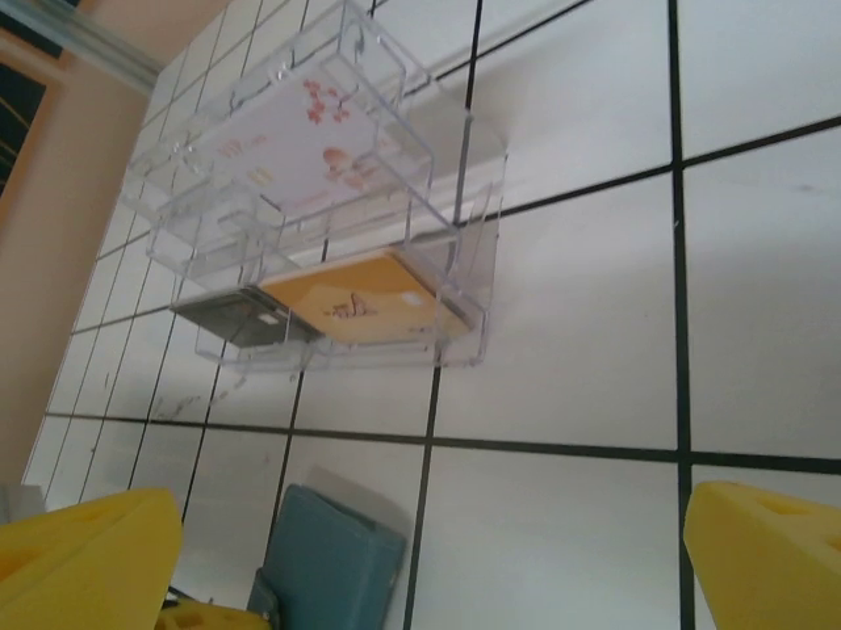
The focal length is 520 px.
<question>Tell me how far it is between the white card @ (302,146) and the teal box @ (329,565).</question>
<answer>167 millimeters</answer>
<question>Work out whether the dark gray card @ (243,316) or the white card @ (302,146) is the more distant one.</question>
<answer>the dark gray card</answer>
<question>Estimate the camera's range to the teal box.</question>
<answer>207 millimeters</answer>
